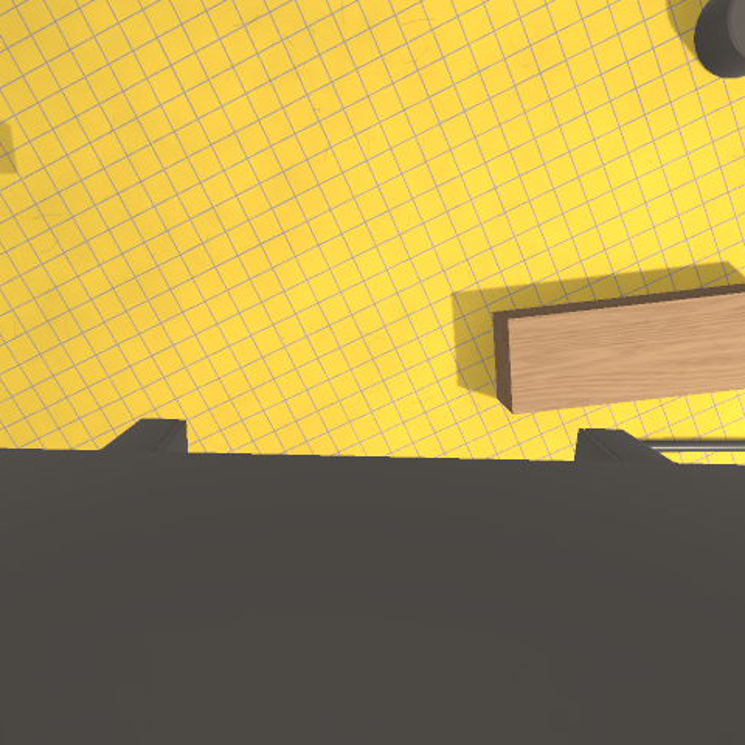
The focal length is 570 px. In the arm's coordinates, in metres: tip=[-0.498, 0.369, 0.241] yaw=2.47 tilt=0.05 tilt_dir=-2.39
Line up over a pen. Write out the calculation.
Pen: pixel (720, 446)
Spot straight below the gripper: (355, 327)
Offset right in the picture: about 0.217 m
Offset up in the picture: about -0.065 m
Picture right, in the arm's axes = (cos(yaw), sin(yaw)) = (cos(2.47), sin(2.47)) = (-0.783, 0.622)
Picture up, in the arm's axes = (-sin(yaw), cos(yaw)) = (-0.622, -0.783)
Move = offset right * picture right + offset up * picture up = 0.217 * (-0.783, 0.622) + (-0.065) * (-0.622, -0.783) = (-0.129, 0.186) m
New position = tip + move = (-0.498, 0.369) + (-0.129, 0.186) = (-0.627, 0.555) m
Length of the move = sqrt((-0.129)^2 + 0.186^2) = 0.226 m
Lined up before the move (within 0.02 m)? 0.226 >= 0.02, so no
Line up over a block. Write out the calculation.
Block: pixel (643, 346)
Spot straight below the gripper: (355, 327)
Offset right in the picture: about 0.149 m
Offset up in the picture: about -0.003 m
Picture right, in the arm's axes = (cos(yaw), sin(yaw)) = (cos(2.47), sin(2.47)) = (-0.783, 0.622)
Picture up, in the arm's axes = (-sin(yaw), cos(yaw)) = (-0.622, -0.783)
Move = offset right * picture right + offset up * picture up = 0.149 * (-0.783, 0.622) + (-0.003) * (-0.622, -0.783) = (-0.115, 0.095) m
New position = tip + move = (-0.498, 0.369) + (-0.115, 0.095) = (-0.613, 0.464) m
Length of the move = sqrt((-0.115)^2 + 0.095^2) = 0.149 m
Lined up before the move (within 0.02 m)? 0.149 >= 0.02, so no
